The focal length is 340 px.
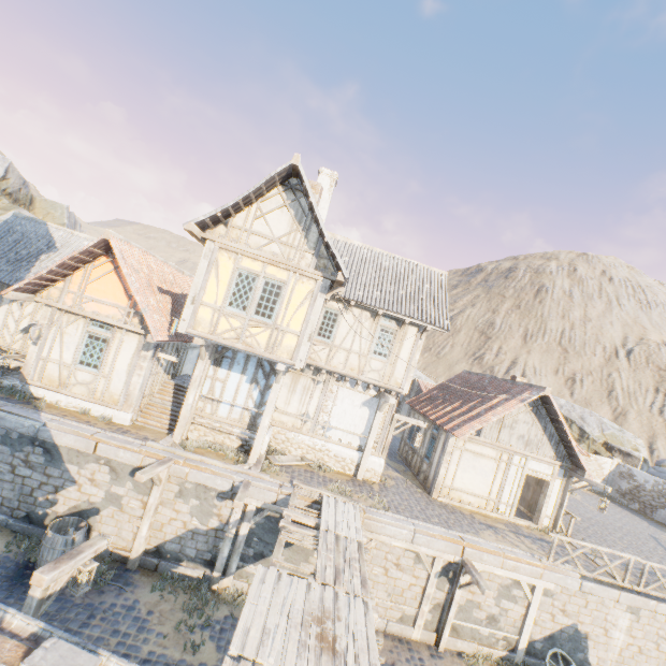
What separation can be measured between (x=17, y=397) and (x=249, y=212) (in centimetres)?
1011

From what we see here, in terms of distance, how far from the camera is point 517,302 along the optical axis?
247ft

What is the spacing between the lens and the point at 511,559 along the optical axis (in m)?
11.4

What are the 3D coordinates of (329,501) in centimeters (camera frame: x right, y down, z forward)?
(-12, 537, 1093)

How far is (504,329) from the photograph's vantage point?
6766 centimetres

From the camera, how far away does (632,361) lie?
188ft

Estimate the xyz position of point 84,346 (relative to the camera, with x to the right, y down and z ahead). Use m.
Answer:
(-8.99, 0.48, 12.45)

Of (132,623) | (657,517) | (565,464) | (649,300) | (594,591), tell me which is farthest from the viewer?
(649,300)

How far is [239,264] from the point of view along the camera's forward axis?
432 inches

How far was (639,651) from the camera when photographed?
11.7 meters

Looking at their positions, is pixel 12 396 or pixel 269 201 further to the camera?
pixel 12 396

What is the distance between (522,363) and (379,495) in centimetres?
5514

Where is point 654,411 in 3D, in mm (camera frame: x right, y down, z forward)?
(44594, 10941, 47426)

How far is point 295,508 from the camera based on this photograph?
9855mm

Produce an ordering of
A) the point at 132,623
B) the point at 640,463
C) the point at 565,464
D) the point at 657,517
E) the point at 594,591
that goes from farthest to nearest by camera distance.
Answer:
the point at 640,463, the point at 657,517, the point at 565,464, the point at 594,591, the point at 132,623

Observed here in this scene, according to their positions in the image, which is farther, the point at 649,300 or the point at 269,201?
the point at 649,300

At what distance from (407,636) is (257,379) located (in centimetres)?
986

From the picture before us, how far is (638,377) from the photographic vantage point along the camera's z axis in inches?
2123

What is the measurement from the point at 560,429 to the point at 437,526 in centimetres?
725

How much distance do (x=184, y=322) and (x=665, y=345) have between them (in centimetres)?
8180

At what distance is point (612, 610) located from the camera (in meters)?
11.7

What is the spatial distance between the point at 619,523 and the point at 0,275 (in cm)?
3464

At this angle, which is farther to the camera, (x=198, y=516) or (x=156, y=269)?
(x=156, y=269)
